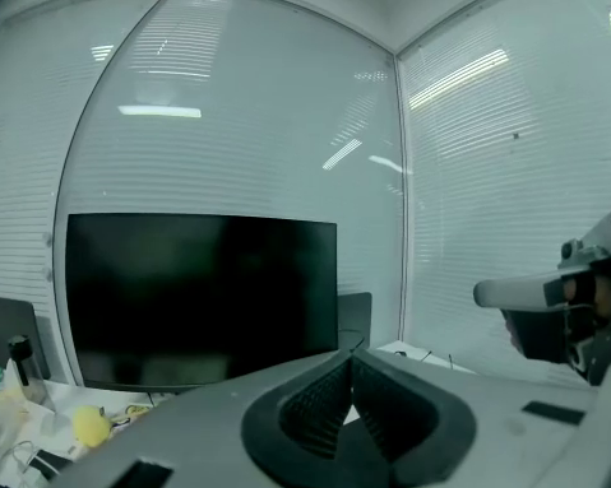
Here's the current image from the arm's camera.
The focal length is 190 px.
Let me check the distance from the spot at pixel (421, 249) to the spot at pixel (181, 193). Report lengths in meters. 0.87 m
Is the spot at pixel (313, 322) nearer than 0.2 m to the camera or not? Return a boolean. false
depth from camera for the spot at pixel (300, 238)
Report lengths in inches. 17 in
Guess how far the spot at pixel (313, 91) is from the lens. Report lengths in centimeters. 66 cm
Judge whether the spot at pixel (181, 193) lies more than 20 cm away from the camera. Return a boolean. true
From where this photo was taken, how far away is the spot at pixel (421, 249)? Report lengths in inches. 28 in
